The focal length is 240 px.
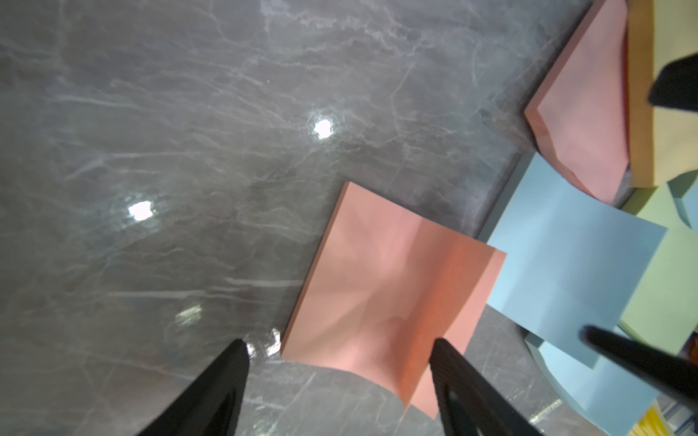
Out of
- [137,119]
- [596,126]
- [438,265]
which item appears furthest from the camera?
[596,126]

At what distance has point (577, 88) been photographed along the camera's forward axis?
125mm

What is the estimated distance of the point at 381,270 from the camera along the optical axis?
0.112 meters

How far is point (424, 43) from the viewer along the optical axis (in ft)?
0.362

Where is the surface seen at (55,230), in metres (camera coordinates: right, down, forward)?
(-0.100, 0.006, 0.085)

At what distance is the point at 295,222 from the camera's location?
0.349 ft

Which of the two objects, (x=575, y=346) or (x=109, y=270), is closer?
(x=109, y=270)

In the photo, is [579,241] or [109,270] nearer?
[109,270]

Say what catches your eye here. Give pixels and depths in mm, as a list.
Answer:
- curled top page [358,264]: 109 mm

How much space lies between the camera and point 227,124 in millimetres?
94

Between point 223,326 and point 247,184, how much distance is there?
0.058 meters

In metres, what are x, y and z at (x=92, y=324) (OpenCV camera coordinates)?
(-0.094, 0.039, 0.092)

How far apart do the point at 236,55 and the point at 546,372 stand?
234mm

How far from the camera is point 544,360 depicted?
0.477 feet

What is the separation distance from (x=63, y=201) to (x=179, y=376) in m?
0.076

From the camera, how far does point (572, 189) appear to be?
0.133 m

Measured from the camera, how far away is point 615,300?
0.122 metres

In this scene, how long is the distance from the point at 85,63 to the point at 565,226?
0.724ft
